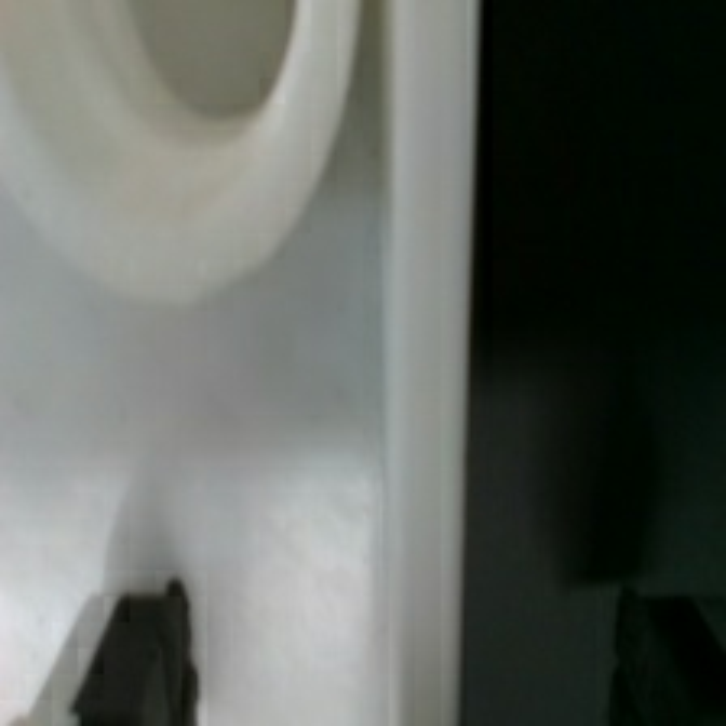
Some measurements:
The camera depth at pixel (x=345, y=491) is 8.8 centimetres.
The picture puts pixel (x=108, y=322) at a depth of 8.0 centimetres.
Measured from the camera, the closer of pixel (x=283, y=679) and pixel (x=30, y=264) is pixel (x=30, y=264).
Pixel (x=562, y=303) lies at roughly 8.3 centimetres from the camera.
